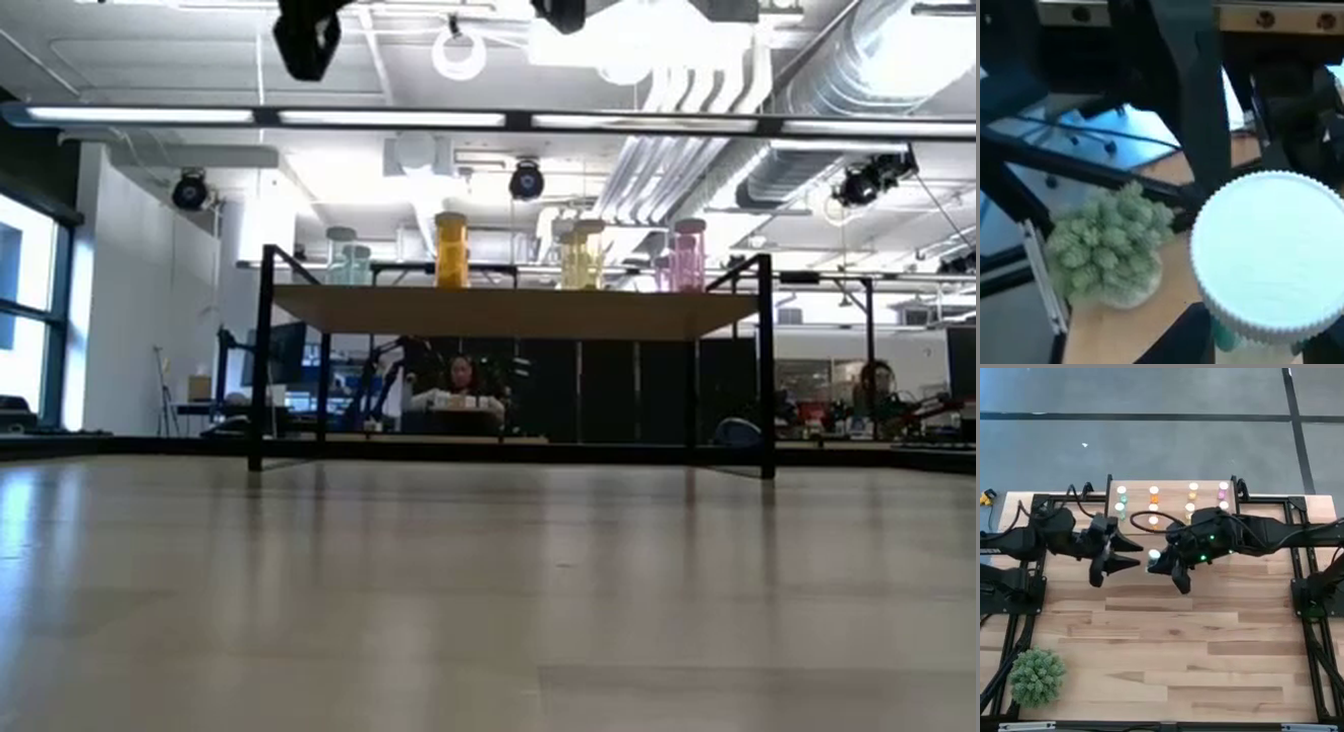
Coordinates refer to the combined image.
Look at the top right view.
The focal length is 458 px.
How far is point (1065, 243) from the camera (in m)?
0.49
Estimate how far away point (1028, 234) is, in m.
0.60
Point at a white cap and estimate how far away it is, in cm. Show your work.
Position in the image: (1279, 256)
Edge pixels: (1278, 171), (1278, 343)
Span in the image = 343 - 171 = 172 px
Actual span ≈ 2.7 cm
Distance from the camera = focal length × actual span / span in the image = 458 × 2.7 / 172 = 7.2 cm
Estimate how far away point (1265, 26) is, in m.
0.14
